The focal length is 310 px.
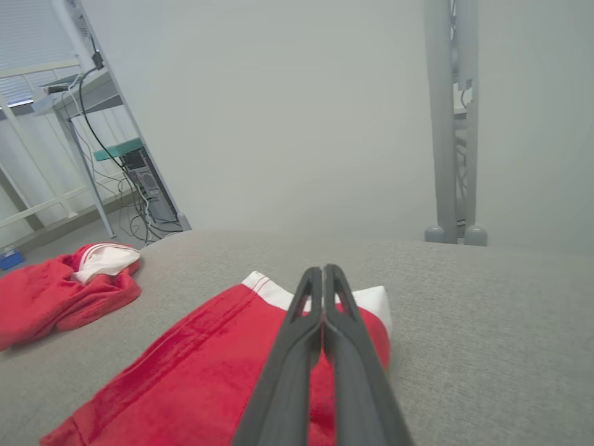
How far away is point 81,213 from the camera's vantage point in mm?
2509

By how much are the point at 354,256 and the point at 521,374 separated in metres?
0.210

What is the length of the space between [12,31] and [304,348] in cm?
312.5

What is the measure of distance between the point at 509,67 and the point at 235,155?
661 mm

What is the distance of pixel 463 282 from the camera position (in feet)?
0.873

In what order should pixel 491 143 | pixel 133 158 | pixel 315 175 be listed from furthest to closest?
pixel 133 158
pixel 315 175
pixel 491 143

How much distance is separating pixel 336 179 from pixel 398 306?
0.495 m

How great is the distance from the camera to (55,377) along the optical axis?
0.299 metres

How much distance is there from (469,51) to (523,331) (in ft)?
1.469

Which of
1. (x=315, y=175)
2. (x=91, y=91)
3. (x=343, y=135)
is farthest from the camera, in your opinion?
(x=91, y=91)

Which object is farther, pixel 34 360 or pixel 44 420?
pixel 34 360

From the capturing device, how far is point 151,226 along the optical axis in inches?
74.95

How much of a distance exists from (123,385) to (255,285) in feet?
0.361

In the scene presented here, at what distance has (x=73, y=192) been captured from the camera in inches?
98.98

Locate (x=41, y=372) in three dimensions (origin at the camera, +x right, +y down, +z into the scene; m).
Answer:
(-0.267, 0.156, 0.316)

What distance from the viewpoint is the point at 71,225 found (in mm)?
2395

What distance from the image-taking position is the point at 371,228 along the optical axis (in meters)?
0.722

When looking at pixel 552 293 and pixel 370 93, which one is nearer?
pixel 552 293

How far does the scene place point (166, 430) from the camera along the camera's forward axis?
0.156 meters

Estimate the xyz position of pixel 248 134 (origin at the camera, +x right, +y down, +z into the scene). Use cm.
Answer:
(-12.5, -22.6, 81.9)

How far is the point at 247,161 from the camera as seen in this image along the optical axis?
871 mm

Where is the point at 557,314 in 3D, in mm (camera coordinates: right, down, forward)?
(193, 67, 204)

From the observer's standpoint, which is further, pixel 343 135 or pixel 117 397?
pixel 343 135
